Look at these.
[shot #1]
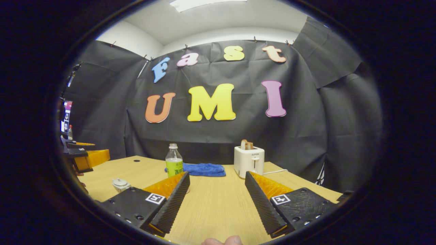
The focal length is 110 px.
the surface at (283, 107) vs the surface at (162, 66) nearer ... the surface at (283, 107)
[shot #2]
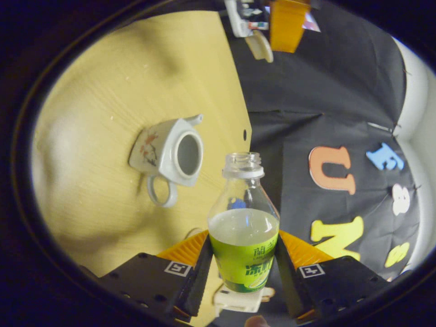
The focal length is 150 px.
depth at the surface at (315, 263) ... 2 inches
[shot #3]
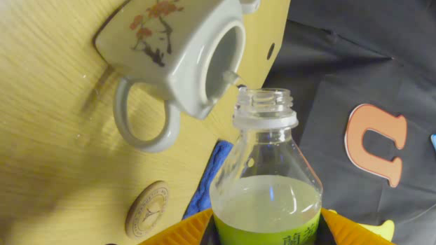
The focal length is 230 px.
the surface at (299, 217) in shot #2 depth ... 21 inches
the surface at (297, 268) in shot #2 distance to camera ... 2 inches
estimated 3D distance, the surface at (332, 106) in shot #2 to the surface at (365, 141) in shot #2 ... 16 inches
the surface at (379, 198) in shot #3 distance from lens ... 23 inches
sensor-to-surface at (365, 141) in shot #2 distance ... 26 inches
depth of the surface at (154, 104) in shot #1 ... 35 inches
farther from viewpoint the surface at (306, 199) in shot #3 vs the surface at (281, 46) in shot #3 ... the surface at (281, 46) in shot #3
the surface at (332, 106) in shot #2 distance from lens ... 30 inches
